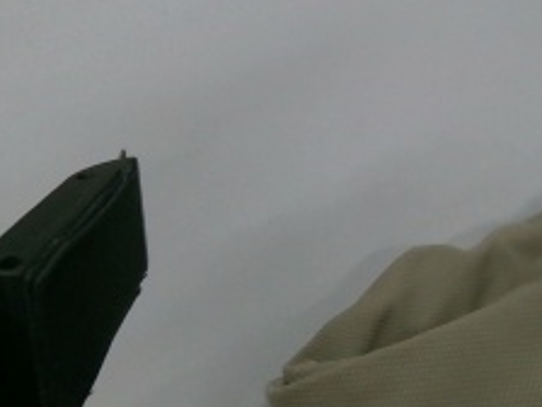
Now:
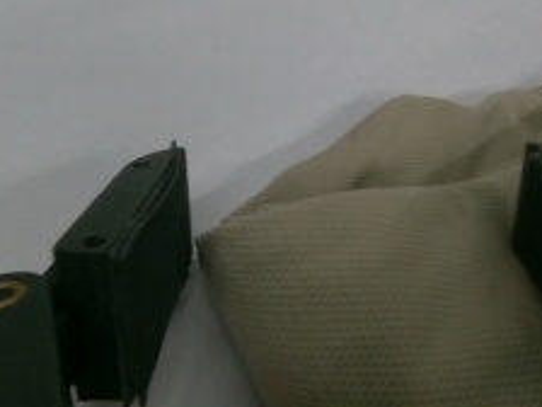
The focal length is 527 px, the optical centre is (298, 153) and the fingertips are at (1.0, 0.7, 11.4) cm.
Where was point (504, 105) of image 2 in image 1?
[501, 240]
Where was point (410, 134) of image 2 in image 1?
[423, 281]
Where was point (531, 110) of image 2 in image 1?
[526, 240]
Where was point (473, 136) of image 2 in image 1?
[479, 274]
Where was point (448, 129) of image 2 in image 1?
[457, 271]
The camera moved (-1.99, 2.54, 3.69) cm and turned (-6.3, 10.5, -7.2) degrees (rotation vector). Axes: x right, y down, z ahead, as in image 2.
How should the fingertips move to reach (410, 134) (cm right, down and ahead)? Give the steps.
In image 1: (423, 281)
Lens distortion: small
Corrected for the turn = (423, 281) rotated by (6.3, -10.5, 7.2) degrees = (310, 227)
Parallax in x = 310 − 410 = -100 px
Pixels from centre = 310 − 298 = 12 px
Depth = (focal length × move right − pixels from centre × move ahead) / parallax = (527 × (-1.99) − 12 × 3.69) / (-100) = (-1048.73 − 44.28) / (-100) = -1093.01 / (-100) = 10.9 cm
Right of the camera = (x − centre x) × depth / focal length = (410 − 298) × 10.9 / 527 = 2.3 cm
Down from the camera = (y − centre y) × depth / focal length = (134 − 153) × 10.9 / 527 = -0.4 cm
From the fingertips = (right, down, depth) − fingertips = (2.3, -0.4, 10.9) − (1.0, 0.7, 11.4) = (1.3, -1.1, -0.5) cm
Between the fingers? maybe
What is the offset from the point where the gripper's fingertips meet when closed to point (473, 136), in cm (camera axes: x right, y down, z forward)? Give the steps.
In image 1: (479, 274)
Lens distortion: small
Corrected for the turn = (479, 274) rotated by (6.3, -10.5, 7.2) degrees = (362, 225)
Parallax in x = 362 − 473 = -111 px
Pixels from centre = 362 − 298 = 64 px
Depth = (focal length × move right − pixels from centre × move ahead) / parallax = (527 × (-1.99) − 64 × 3.69) / (-111) = (-1048.73 − 236.16) / (-111) = -1284.89 / (-111) = 11.6 cm
Right of the camera = (x − centre x) × depth / focal length = (473 − 298) × 11.6 / 527 = 3.9 cm
Down from the camera = (y − centre y) × depth / focal length = (136 − 153) × 11.6 / 527 = -0.4 cm
From the fingertips = (right, down, depth) − fingertips = (3.9, -0.4, 11.6) − (1.0, 0.7, 11.4) = (2.9, -1.1, 0.2) cm
Between the fingers? maybe
